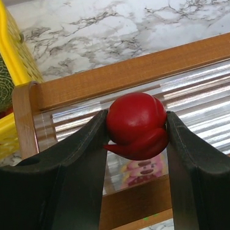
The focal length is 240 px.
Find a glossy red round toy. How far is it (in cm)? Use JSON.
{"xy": [134, 123], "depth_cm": 12.0}
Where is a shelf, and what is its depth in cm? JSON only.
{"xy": [195, 56], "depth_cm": 17.9}
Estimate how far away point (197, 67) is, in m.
0.180
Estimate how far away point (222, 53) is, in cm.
18.1
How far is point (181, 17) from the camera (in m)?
0.519
